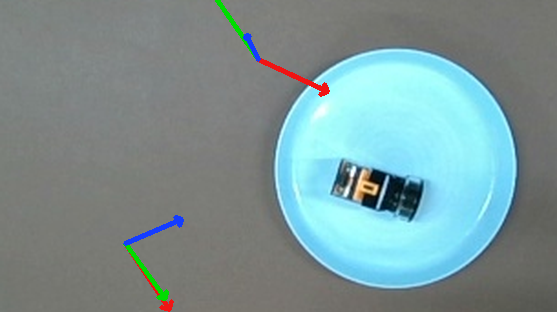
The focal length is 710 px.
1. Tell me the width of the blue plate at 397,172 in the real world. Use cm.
18.8
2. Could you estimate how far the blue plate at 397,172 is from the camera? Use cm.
56.2
